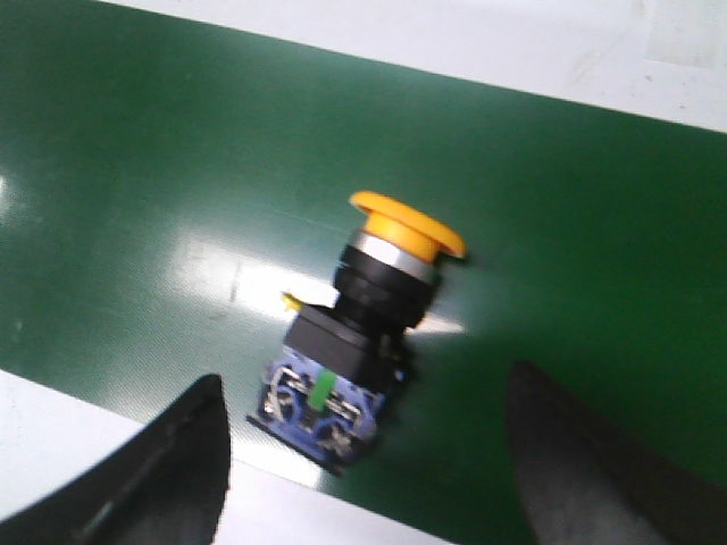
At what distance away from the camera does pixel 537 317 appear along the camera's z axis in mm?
184

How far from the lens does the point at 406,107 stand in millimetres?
205

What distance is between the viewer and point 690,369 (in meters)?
0.174

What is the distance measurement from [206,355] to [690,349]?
0.523 feet

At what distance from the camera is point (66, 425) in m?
0.278

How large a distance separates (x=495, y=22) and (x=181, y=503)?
10.48 inches

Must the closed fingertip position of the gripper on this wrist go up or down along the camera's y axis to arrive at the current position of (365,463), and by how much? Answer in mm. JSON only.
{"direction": "down", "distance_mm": 35}

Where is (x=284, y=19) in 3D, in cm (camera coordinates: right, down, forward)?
(-4.0, -12.6, 29.6)

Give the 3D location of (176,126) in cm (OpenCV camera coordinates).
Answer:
(-7.1, -5.2, 21.9)

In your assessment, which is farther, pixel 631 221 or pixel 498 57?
pixel 498 57

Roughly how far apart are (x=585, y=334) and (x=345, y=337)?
3.10 inches

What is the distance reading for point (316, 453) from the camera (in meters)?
0.175

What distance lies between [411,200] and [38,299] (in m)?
0.146

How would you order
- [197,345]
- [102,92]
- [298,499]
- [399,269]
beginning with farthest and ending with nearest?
[298,499], [102,92], [197,345], [399,269]

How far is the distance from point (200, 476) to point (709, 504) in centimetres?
7.6

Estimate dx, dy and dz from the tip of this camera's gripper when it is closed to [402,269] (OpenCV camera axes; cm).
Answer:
(1.0, -2.9, 5.1)

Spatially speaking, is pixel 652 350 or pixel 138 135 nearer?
pixel 652 350

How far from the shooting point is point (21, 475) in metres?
0.278

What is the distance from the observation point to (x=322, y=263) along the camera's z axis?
0.200 meters

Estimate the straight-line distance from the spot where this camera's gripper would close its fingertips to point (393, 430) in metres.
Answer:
0.073

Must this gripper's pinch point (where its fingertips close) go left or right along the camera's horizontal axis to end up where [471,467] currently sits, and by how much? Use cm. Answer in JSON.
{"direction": "right", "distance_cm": 3.3}

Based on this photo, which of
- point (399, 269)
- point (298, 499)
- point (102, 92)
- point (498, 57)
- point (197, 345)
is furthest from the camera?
point (498, 57)

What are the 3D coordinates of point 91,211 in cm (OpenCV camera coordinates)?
(-10.4, -1.8, 21.8)

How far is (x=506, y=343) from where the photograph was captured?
0.184 meters

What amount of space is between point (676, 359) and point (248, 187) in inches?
6.12

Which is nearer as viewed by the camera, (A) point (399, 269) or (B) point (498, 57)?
(A) point (399, 269)

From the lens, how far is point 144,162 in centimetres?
21.8
